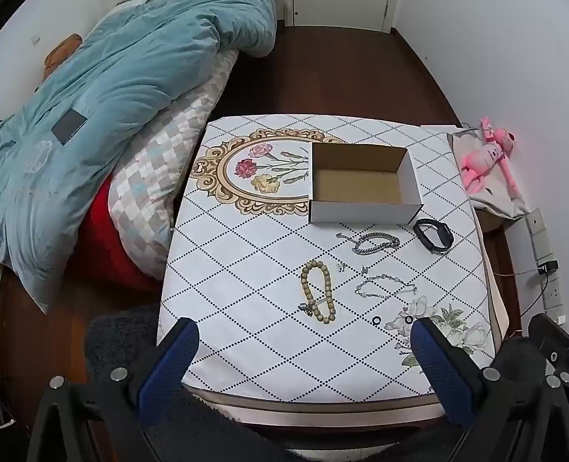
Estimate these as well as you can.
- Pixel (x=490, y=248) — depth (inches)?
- Close to 31.6 in.
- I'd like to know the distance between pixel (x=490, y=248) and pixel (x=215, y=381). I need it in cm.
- 106.3 cm or so.
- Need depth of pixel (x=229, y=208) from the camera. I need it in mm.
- 447 mm.
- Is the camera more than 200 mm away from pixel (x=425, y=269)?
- Yep.
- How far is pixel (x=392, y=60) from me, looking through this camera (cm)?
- 141.5 cm from the camera.
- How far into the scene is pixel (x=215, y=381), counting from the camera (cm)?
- About 32.5 cm.
